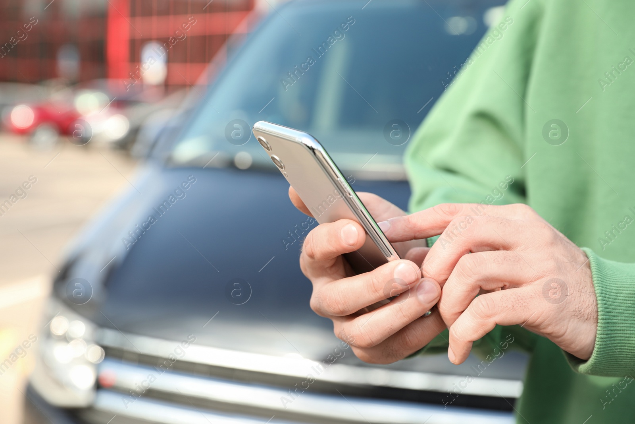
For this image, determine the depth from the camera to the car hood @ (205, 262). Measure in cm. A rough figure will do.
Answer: 241 centimetres.
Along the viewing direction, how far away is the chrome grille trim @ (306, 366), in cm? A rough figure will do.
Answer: 217 centimetres.
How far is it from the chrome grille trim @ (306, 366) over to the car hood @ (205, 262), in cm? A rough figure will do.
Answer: 45 centimetres.
